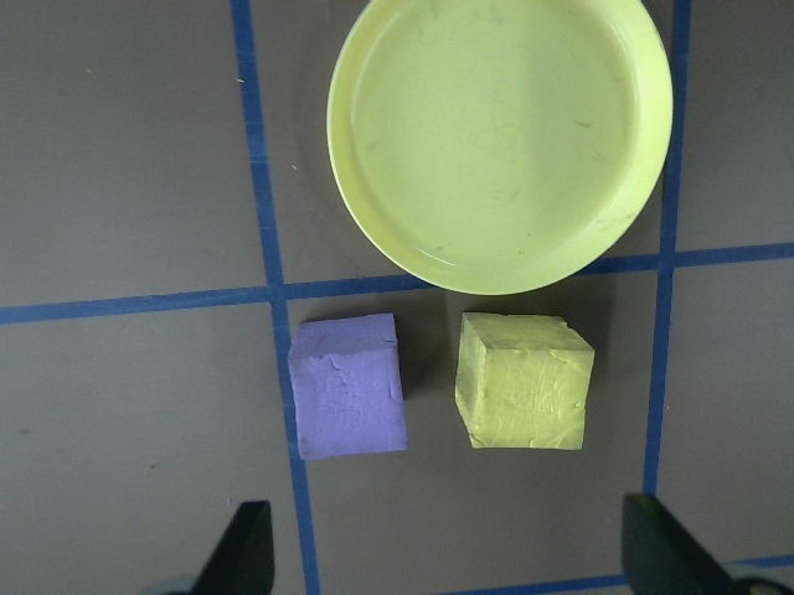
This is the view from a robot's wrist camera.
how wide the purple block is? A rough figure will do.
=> Roughly 54 mm.
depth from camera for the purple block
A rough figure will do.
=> Roughly 293 mm.
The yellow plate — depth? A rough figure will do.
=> Roughly 315 mm.
